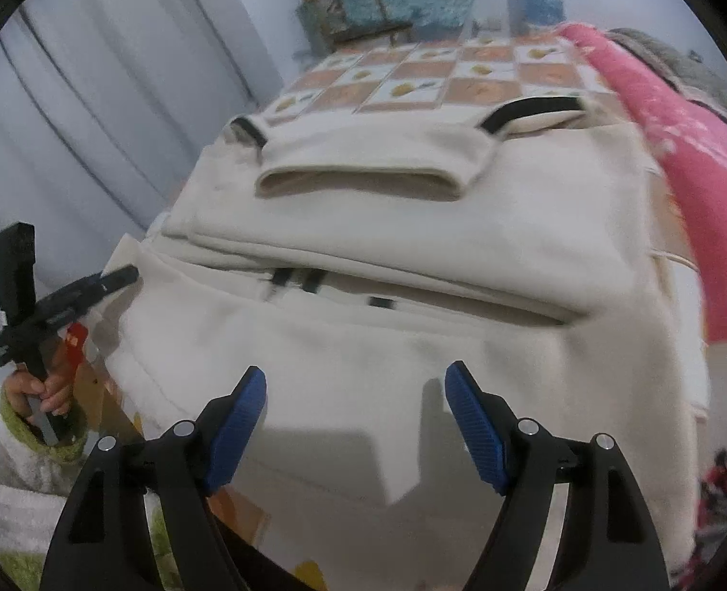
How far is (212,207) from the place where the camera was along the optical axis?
24.4 centimetres

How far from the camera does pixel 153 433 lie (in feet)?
0.557

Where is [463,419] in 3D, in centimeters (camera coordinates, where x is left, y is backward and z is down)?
(-3.5, -9.2, 4.3)

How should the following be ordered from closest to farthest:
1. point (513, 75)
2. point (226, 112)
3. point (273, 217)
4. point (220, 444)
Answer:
1. point (220, 444)
2. point (273, 217)
3. point (513, 75)
4. point (226, 112)

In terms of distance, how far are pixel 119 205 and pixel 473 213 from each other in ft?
4.801

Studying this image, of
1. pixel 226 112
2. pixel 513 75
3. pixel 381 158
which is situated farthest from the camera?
pixel 226 112

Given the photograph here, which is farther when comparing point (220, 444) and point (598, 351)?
point (598, 351)

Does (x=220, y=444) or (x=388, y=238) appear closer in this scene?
(x=220, y=444)

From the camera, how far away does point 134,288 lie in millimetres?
232

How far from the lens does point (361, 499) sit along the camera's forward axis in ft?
0.371

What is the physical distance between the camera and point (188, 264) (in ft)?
0.774

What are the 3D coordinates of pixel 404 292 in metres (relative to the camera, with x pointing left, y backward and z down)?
(-0.023, -0.163, -0.001)

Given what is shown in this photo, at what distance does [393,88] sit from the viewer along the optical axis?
33.3 cm

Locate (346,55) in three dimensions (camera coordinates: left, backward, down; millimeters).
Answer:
(32, -489, -525)

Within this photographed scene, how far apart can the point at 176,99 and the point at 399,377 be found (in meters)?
1.681

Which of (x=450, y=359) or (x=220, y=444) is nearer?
(x=220, y=444)

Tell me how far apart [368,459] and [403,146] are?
0.198 meters

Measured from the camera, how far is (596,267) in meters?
0.109

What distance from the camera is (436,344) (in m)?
0.137

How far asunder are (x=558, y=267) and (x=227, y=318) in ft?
0.636

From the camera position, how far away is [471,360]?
13.1cm

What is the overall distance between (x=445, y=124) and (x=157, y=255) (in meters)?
0.293

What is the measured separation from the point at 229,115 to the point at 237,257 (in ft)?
5.623
